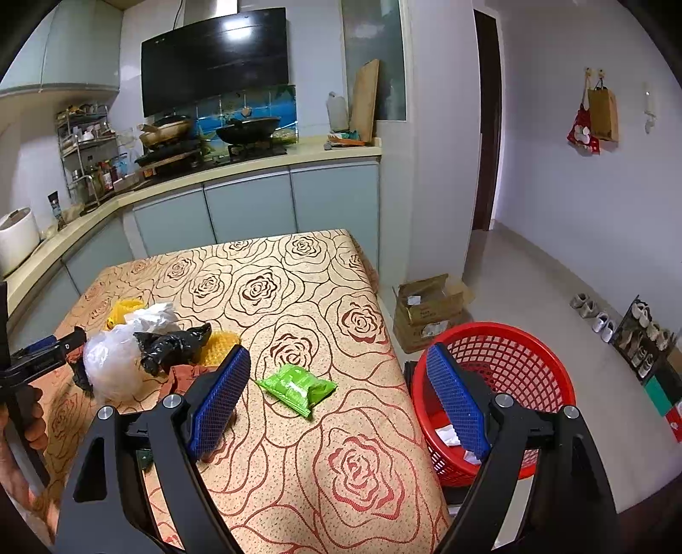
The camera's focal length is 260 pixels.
estimated depth of the cardboard box near (431, 307) (centimeters)	99
the green packet camera range (centimeters)	22
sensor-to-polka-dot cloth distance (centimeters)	no polka-dot cloth in view
direct distance the spot at (363, 404)–the spot at (232, 298) (centimeters)	25
